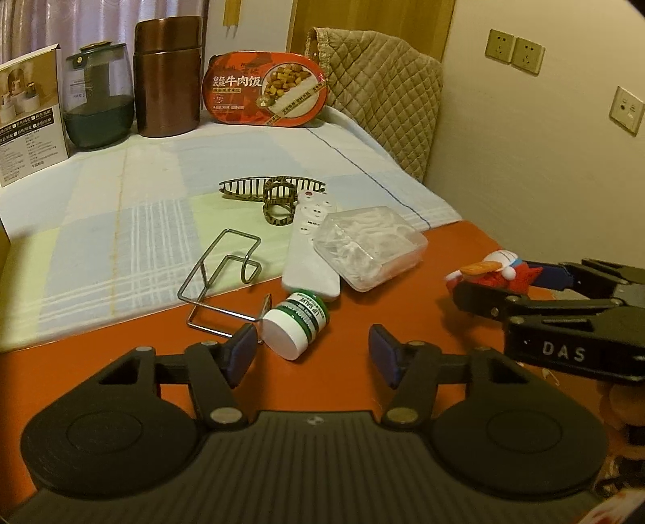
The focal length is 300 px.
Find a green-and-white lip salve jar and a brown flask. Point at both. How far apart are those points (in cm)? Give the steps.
Green-and-white lip salve jar: at (298, 323), depth: about 16.1 cm
Brown flask: at (167, 77), depth: about 35.0 cm
Offset in the image plane: about 36.7 cm
Depth offset = 35.0 - 16.1 = 18.9 cm
Straight-line distance = sqrt(offset in the image plane^2 + depth offset^2) = sqrt(36.7^2 + 18.9^2) = 41.3 cm
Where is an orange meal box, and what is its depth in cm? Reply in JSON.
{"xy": [268, 89], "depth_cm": 43.7}
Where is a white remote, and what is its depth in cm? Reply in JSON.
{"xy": [311, 246], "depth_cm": 22.6}
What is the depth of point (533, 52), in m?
0.47
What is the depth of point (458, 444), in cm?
4.7
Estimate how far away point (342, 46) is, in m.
0.49
